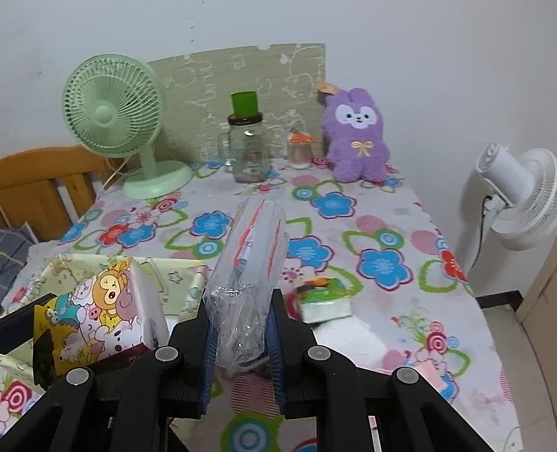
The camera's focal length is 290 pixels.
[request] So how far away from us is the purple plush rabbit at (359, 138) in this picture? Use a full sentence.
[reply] The camera is separated from the purple plush rabbit at (359, 138) by 56.8 centimeters.
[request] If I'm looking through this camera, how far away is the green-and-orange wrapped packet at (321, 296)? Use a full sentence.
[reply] From the lens, the green-and-orange wrapped packet at (321, 296) is about 29.1 centimeters away.
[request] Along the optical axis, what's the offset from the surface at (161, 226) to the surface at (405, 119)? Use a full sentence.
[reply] The depth gap between the surface at (161, 226) and the farther surface at (405, 119) is 16.7 centimeters.
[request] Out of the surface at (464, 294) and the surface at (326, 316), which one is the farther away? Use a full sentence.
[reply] Between the surface at (464, 294) and the surface at (326, 316), the greater distance from the camera belongs to the surface at (464, 294).
